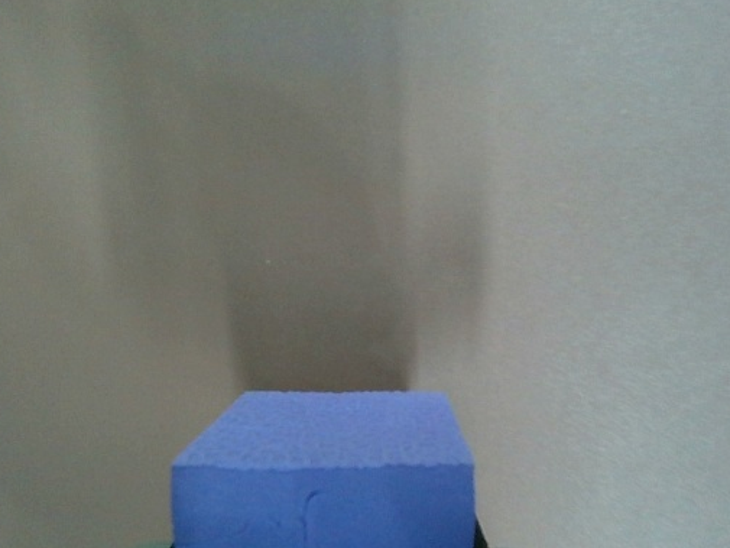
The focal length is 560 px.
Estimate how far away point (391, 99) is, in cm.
20.3
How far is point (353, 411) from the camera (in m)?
0.152
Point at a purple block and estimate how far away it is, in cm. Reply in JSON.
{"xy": [324, 505], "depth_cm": 10.8}
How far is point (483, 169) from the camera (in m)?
0.201
